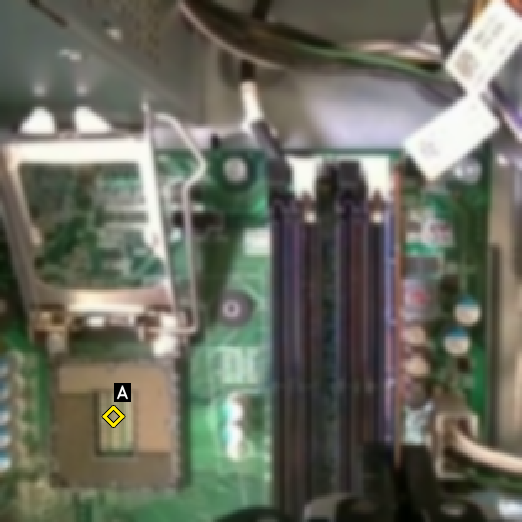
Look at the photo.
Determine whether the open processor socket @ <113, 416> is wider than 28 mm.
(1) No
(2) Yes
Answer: (2)
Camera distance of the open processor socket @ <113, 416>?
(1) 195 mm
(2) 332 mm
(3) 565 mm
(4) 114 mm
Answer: (1)
